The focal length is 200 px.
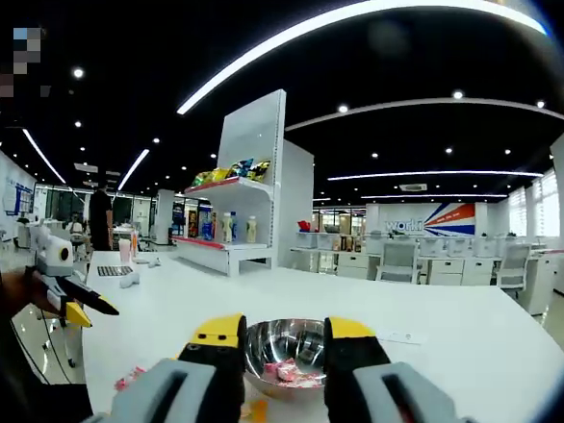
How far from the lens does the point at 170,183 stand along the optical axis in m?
6.053

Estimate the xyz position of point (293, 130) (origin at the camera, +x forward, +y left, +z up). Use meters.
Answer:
(3.758, -0.213, 1.596)

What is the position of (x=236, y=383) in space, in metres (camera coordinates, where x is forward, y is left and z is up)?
(0.048, 0.016, -0.057)

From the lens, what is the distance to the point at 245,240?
1321mm

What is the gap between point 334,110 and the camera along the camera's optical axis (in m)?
2.807

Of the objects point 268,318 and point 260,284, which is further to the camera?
point 260,284

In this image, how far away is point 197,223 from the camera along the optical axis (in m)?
1.405

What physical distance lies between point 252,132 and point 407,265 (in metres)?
2.074

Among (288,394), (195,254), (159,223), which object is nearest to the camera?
(288,394)

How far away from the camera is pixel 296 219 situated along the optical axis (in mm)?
3370

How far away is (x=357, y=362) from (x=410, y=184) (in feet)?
22.288

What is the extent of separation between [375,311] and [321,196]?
5.526 m

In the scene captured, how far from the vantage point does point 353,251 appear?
2.502m

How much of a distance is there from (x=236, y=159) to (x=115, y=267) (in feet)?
3.946

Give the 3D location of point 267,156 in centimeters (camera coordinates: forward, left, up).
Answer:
(137.9, 10.4, 38.6)

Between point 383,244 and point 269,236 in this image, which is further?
point 383,244

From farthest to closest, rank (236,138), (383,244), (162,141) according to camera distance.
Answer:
(162,141), (383,244), (236,138)

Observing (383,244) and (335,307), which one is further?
(383,244)

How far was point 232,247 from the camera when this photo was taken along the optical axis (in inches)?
40.45

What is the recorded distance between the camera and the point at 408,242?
1885mm

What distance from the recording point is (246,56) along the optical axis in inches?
59.04

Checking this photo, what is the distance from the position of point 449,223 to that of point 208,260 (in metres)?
7.888

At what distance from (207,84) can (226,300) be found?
2.255m
